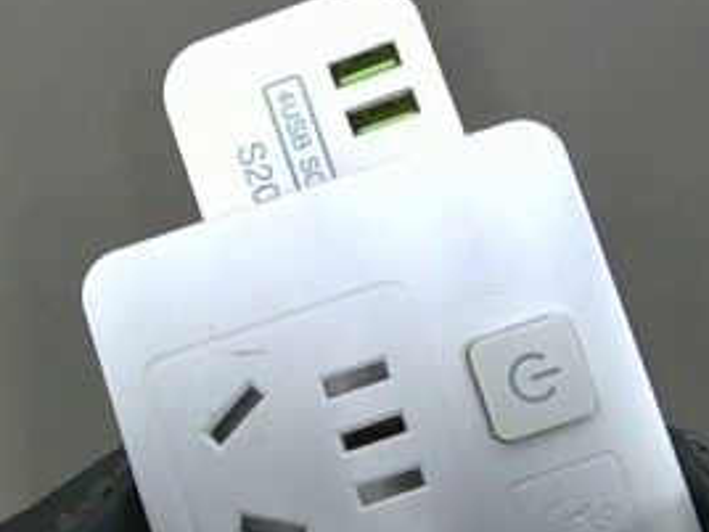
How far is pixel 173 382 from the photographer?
0.118 meters

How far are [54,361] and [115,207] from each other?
0.034 meters

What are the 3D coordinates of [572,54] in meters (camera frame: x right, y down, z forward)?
(0.050, -0.048, 0.235)

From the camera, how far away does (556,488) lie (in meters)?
0.114

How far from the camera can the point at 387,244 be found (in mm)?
120

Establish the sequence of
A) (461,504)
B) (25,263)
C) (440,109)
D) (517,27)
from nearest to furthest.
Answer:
(461,504) → (440,109) → (25,263) → (517,27)

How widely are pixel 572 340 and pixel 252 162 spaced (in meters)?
0.085

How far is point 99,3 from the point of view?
0.755 ft

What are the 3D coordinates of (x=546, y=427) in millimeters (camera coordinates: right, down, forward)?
(22, 18, 114)

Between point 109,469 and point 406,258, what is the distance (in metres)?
0.046

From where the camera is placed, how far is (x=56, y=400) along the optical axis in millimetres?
208

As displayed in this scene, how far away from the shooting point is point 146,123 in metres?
0.224

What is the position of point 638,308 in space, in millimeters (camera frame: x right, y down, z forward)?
(62, 9, 221)

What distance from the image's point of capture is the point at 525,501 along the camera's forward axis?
0.374ft

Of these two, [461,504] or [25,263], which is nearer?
[461,504]

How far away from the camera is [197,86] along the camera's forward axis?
18.9cm

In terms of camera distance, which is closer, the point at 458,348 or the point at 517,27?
the point at 458,348

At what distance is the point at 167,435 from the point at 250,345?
14mm

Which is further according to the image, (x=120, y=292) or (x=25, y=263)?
(x=25, y=263)

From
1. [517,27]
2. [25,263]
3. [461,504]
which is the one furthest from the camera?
[517,27]

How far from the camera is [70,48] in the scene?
0.227 m

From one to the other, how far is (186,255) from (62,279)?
0.102 metres
